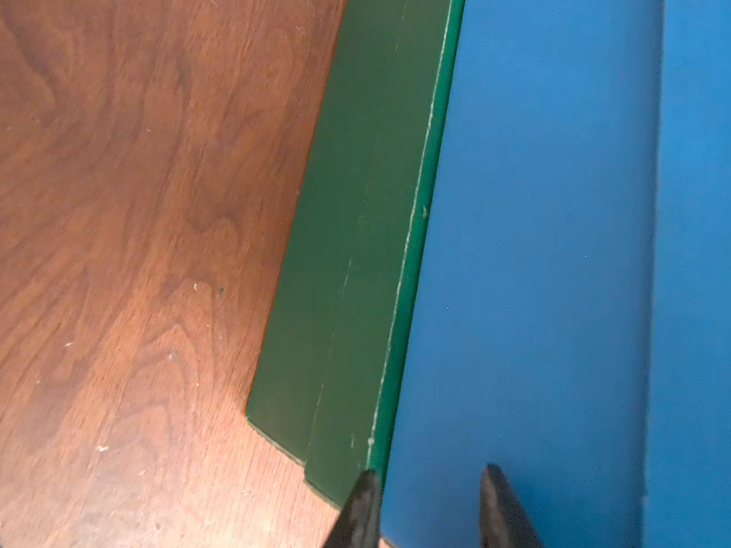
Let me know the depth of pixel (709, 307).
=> 6.2 centimeters.
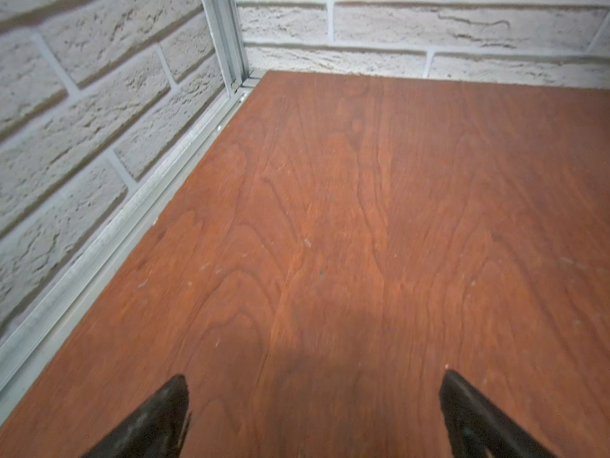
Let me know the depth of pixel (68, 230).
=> 23.6 centimeters.
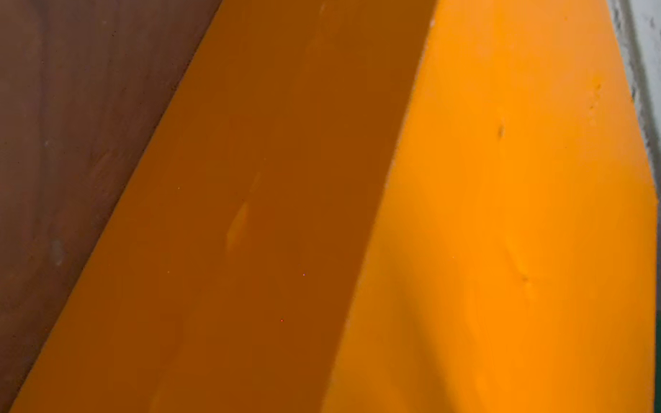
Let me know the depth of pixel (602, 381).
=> 18.4 centimeters.
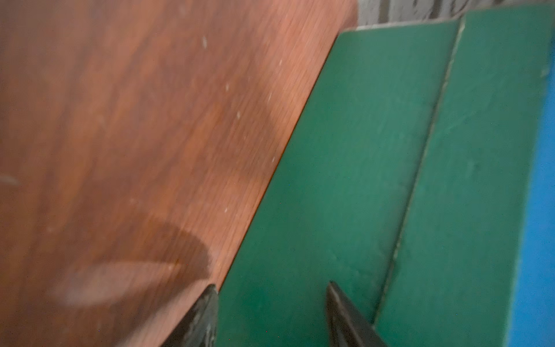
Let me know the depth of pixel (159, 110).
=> 6.7 centimeters.
